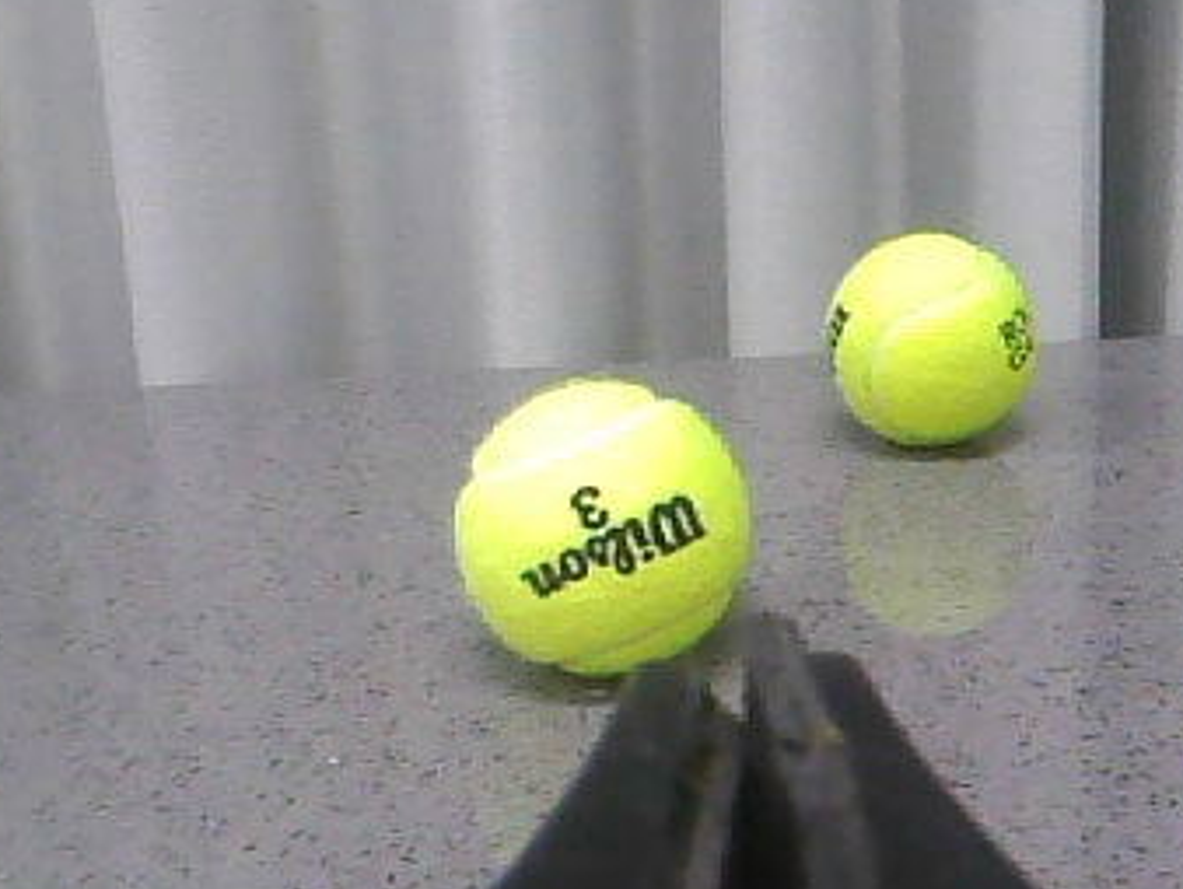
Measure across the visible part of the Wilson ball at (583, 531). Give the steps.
Physical span: about 6.7 cm
Endpoints: (463, 577), (742, 472)
Span in the image = sqrt((742 - 463)^2 + (577 - 472)^2) = 298 px
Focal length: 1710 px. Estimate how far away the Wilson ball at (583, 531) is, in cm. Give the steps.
Distance from the camera = focal length * physical span / span in the image = 1710 * 6.7 / 298 = 38.4 cm
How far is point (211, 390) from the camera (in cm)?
66.9
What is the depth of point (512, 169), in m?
0.66
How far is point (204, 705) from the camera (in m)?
0.40
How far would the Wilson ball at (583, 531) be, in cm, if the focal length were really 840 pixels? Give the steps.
Distance from the camera = focal length * physical span / span in the image = 840 * 6.7 / 298 = 18.9 cm
